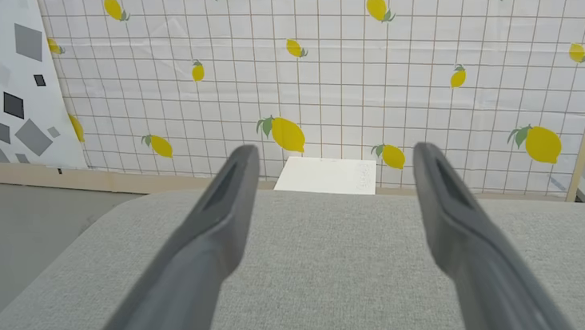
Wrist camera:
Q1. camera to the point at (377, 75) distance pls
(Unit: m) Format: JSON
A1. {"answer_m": 0.840}

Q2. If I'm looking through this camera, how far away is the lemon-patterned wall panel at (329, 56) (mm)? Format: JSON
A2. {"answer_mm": 839}

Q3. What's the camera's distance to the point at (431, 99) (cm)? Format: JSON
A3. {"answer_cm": 84.2}

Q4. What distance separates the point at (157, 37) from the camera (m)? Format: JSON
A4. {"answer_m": 0.896}

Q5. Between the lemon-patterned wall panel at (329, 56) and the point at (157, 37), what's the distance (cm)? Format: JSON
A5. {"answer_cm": 40.3}

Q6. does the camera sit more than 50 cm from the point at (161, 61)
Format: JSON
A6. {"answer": true}

